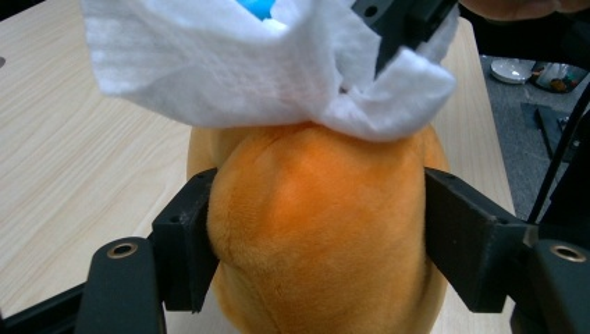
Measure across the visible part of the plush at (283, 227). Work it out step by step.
True size ≈ 5.6 cm
Opposite edges: (208, 227), (423, 227)
Size in pixels = 423 - 208 = 215 px
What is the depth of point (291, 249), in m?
0.066
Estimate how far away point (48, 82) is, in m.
0.299
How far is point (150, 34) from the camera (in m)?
0.061
